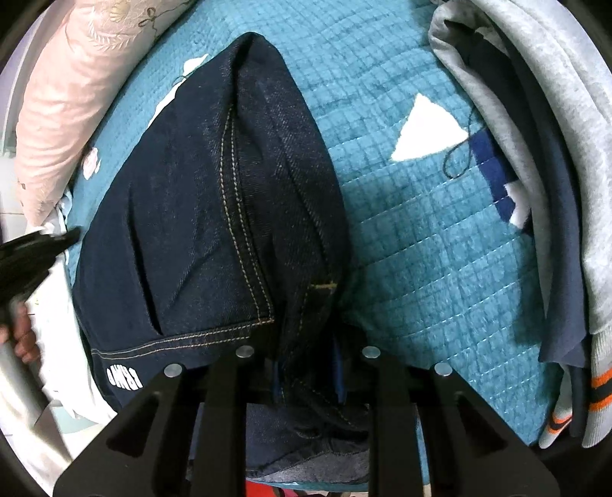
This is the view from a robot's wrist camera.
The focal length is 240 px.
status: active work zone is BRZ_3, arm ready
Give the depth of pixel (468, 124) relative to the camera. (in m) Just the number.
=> 0.09
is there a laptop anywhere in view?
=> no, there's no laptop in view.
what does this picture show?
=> a black gripper is over a dark denim garment on a blue quilted bed cover, with a pink pillow at the top left and grey and navy clothes on the right.
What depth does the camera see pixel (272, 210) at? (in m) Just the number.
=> 0.11
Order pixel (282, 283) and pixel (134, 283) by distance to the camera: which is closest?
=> pixel (282, 283)
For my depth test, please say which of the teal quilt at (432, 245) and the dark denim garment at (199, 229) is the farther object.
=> dark denim garment
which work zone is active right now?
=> BRZ_3
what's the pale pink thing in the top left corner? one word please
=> pillow
